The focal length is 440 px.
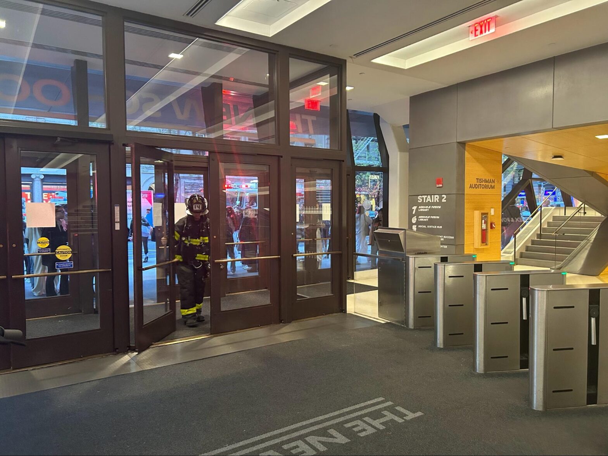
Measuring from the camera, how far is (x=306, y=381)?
3.84 meters

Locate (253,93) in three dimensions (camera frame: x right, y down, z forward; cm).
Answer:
(-65, -173, 564)

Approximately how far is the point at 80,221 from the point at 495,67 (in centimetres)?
597

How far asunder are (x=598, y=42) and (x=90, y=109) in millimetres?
6030

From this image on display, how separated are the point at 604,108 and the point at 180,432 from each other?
600cm

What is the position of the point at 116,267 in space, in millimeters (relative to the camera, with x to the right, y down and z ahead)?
(-1972, 420, 4629)

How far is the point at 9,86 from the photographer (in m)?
4.09

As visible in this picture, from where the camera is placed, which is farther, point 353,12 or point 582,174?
point 582,174

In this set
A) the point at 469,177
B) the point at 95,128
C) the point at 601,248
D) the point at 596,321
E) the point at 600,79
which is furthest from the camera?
the point at 601,248

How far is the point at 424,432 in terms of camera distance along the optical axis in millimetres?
2920

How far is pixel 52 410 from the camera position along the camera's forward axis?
3311 millimetres

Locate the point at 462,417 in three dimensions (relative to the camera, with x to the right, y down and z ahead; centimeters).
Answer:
(113, 136, 315)

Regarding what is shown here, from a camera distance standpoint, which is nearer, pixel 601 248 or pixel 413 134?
pixel 413 134

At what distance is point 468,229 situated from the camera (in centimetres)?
760

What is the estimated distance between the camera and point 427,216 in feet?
26.0

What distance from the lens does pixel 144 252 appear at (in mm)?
5262

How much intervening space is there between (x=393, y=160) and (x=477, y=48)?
4680mm

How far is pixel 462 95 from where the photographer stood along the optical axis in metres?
7.34

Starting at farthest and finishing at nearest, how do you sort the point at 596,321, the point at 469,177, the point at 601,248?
the point at 601,248, the point at 469,177, the point at 596,321

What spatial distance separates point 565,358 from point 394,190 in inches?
284

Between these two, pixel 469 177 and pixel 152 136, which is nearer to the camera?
pixel 152 136

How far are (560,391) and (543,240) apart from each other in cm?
1106

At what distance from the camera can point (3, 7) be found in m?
4.09
